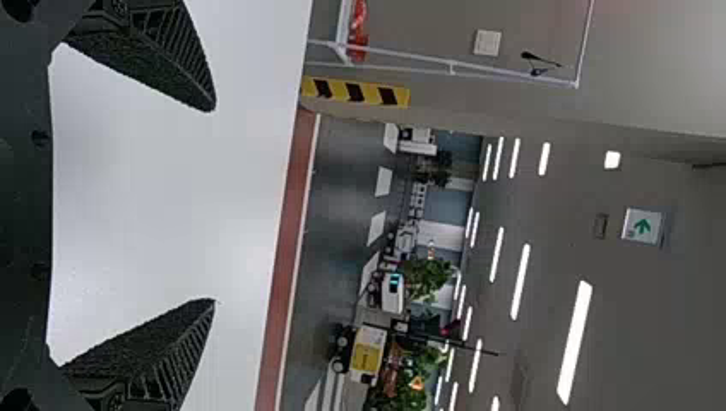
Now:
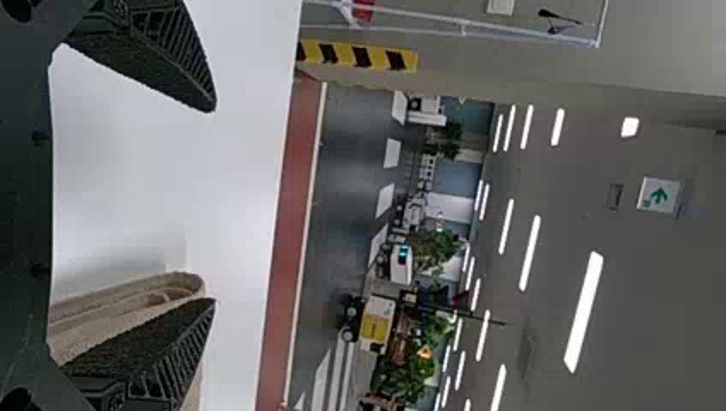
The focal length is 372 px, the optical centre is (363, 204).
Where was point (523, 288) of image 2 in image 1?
[514, 316]
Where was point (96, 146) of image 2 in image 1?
[128, 202]
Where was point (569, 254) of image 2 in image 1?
[559, 282]
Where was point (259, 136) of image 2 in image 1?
[263, 181]
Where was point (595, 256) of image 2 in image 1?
[584, 284]
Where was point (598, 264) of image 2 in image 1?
[587, 293]
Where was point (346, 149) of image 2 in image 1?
[340, 177]
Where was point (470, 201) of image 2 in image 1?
[460, 228]
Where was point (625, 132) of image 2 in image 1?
[608, 165]
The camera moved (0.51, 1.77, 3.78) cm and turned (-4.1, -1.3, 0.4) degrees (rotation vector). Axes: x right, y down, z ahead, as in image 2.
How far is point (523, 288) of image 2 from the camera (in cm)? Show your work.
In image 1: (514, 316)
Lens distortion: small
Corrected for the turn = (514, 316) rotated by (4.1, 1.3, -0.4) degrees = (522, 287)
Shift in x = 522 - 523 = -1 px, too small to triangulate
Depth by eye: about 614.4 cm
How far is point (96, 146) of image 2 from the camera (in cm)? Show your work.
In image 1: (128, 202)
Lens distortion: small
Corrected for the turn = (128, 202) rotated by (4.1, 1.3, -0.4) degrees = (139, 177)
Shift in x = 139 - 96 = 43 px
Pixels from centre = 139 - 363 = -224 px
Depth = (focal length * move right - pixels from centre * move ahead) / shift = (372 * 0.51 - (-224) * 3.78) / 43 = (189.72 - (-846.72)) / 43 = 1036.44 / 43 = 24.1 cm
